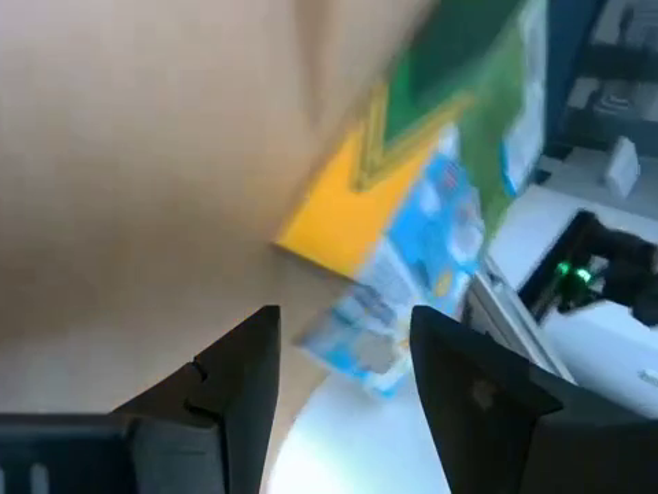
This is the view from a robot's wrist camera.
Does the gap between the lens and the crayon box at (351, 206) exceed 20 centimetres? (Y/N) N.
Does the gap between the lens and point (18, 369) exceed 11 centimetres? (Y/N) N.
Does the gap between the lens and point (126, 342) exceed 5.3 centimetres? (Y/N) Y.
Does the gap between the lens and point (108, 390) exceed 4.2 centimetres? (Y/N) Y.
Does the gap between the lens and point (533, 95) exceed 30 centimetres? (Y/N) N.
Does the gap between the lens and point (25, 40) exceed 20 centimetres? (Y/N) N.
